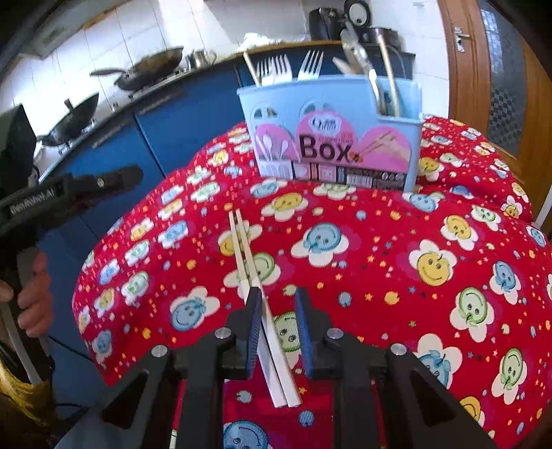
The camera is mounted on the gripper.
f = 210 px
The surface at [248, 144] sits 33.8 cm from the camera.
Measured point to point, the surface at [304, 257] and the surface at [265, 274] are 3.1 cm apart.
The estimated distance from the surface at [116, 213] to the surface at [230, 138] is 56.6 cm.
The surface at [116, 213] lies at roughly 61.6 cm from the camera.
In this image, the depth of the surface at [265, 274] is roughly 15.0 cm.
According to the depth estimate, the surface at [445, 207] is 14.5 cm from the camera.
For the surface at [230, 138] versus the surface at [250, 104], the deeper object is the surface at [230, 138].
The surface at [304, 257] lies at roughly 15.2 cm from the camera.
